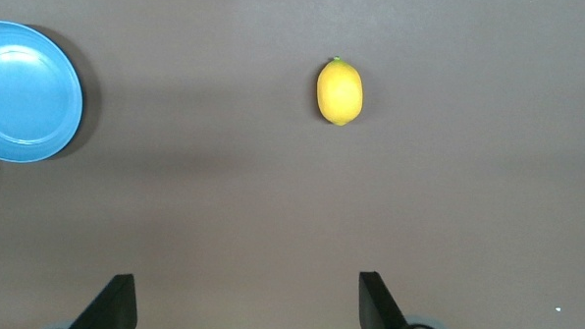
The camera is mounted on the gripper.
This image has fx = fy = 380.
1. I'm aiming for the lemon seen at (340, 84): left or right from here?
I'm going with right.
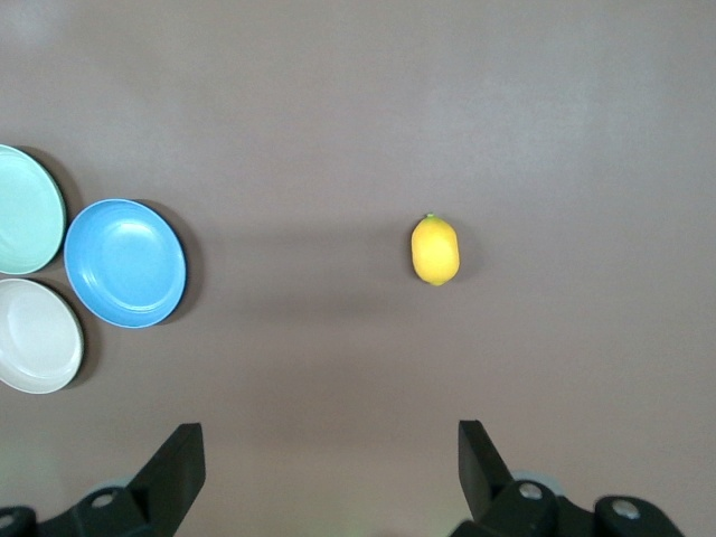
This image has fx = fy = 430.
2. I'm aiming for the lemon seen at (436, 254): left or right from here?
I'm going with right.
